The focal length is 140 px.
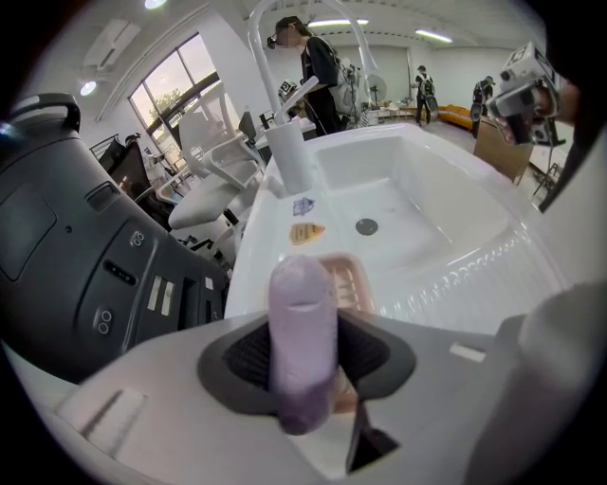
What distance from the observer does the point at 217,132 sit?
0.554 meters

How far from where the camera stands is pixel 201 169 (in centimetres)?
73.2

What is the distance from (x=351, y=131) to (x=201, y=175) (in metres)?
0.935

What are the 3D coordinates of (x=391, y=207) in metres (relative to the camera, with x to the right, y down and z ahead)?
(0.236, -0.089, 0.350)

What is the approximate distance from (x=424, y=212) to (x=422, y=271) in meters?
0.162

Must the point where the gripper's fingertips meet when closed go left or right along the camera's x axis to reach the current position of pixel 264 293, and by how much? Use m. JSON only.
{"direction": "left", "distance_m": 0.045}

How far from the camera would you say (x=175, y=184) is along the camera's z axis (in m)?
2.607

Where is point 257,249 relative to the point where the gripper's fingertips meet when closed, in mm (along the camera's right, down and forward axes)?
(-62, -43, 50)

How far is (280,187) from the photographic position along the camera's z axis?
0.238 meters

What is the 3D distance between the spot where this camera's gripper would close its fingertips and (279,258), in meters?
0.068

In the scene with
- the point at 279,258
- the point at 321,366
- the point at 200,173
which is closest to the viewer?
the point at 321,366

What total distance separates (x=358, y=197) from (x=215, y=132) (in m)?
0.766

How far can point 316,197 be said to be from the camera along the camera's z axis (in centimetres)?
22.8

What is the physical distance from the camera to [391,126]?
1.104 ft

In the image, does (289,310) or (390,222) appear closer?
(289,310)

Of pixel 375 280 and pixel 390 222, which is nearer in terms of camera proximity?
pixel 375 280

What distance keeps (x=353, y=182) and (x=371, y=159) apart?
3.51 inches

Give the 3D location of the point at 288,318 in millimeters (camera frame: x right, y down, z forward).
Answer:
(-10, 48, 81)

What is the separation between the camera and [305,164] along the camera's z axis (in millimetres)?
214

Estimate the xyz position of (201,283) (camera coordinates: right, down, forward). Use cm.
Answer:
(-36.8, 15.5, 43.3)

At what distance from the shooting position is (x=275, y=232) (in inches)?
7.30

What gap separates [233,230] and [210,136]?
1.880 ft

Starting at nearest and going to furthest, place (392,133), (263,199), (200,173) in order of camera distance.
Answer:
(263,199)
(392,133)
(200,173)

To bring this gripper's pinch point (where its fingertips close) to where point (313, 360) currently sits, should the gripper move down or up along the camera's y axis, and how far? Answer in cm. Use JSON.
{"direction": "down", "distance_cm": 2.5}

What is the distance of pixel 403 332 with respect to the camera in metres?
0.061

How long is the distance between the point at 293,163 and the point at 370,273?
25.6cm

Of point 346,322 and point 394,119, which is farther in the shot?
point 394,119
